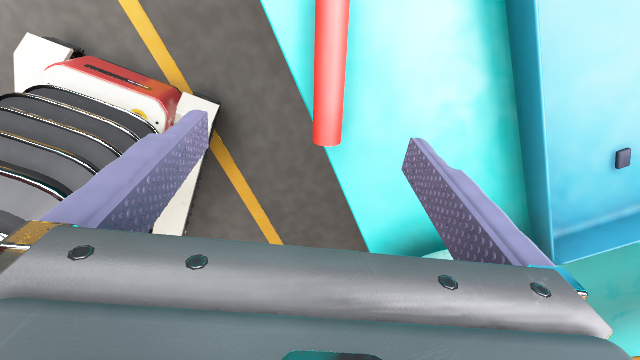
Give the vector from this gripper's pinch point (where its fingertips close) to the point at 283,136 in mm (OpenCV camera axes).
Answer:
(-119, -125, 891)

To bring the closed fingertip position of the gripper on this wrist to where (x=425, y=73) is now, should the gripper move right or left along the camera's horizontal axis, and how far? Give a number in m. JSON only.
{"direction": "right", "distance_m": 0.085}

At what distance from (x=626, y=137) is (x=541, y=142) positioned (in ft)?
0.33

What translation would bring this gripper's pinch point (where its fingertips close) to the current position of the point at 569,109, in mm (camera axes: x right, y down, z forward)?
(202, -31, 43)

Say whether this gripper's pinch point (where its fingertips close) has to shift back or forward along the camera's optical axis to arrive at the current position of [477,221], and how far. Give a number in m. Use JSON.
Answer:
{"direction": "back", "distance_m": 0.081}

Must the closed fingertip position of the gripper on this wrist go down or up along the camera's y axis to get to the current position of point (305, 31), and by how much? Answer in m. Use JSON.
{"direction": "up", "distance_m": 0.077}

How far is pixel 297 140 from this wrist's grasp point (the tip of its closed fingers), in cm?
90.9

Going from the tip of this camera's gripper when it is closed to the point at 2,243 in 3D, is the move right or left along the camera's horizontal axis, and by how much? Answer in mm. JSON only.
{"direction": "left", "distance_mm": 72}

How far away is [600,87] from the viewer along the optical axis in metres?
0.24

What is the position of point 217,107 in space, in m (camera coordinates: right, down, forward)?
(-0.298, -0.210, 0.923)

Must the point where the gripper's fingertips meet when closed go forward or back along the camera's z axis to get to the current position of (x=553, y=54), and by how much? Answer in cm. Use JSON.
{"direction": "forward", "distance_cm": 2.3}

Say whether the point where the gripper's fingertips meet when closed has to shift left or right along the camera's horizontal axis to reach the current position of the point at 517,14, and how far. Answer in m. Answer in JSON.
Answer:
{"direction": "right", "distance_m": 0.133}

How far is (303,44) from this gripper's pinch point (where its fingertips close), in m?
0.07

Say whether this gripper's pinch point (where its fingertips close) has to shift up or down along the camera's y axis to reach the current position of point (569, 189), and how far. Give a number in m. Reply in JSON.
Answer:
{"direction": "down", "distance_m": 0.033}

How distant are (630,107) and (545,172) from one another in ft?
0.30

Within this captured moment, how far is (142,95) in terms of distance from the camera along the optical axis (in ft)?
2.64

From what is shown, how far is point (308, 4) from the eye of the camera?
0.21 metres

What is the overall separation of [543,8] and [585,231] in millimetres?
211

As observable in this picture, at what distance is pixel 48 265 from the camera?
64 mm

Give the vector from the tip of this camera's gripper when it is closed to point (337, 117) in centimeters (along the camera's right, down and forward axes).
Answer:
(1.9, -2.0, 2.1)
